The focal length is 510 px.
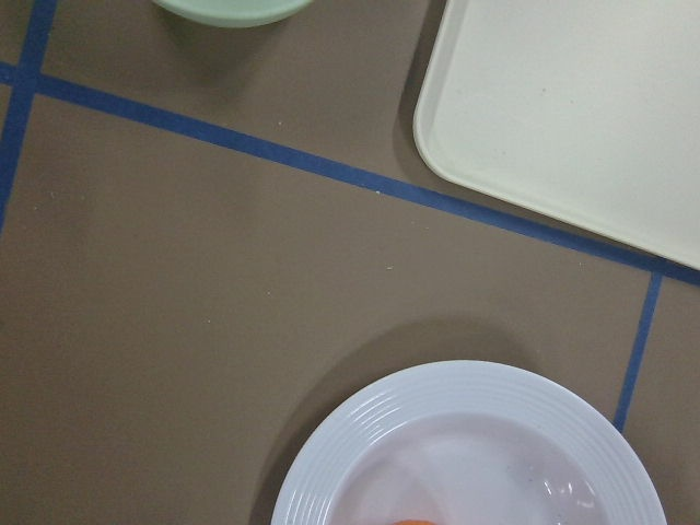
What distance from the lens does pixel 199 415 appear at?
0.285 m

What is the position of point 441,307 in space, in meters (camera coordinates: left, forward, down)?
(-0.057, 0.315, 0.027)

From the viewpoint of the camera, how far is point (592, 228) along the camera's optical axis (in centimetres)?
32.1

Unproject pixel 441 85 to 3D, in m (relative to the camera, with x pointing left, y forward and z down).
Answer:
(-0.053, 0.297, -0.105)

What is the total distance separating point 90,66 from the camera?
0.259 metres

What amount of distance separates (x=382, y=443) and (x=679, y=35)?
12.86 inches

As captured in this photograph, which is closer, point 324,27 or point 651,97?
point 324,27

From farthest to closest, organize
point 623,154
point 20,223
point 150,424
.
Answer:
point 623,154 > point 150,424 > point 20,223

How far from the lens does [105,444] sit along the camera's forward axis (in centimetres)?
27.5

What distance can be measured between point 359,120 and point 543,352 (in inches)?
7.52

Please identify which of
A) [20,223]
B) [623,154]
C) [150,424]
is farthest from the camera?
[623,154]

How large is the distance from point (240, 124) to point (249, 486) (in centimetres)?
20.6

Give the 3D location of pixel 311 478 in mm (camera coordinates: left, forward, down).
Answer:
(21, 274, 115)

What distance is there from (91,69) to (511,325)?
0.927 feet

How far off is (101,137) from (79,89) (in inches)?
1.01

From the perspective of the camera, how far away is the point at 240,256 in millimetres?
284

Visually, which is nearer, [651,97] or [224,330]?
[224,330]

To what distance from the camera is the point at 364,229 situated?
0.299 metres

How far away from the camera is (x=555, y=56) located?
31.5 centimetres

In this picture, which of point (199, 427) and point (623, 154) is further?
point (623, 154)

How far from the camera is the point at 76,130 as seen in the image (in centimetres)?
25.9

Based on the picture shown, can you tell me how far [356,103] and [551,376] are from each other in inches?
8.56

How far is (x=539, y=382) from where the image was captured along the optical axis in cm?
29.6
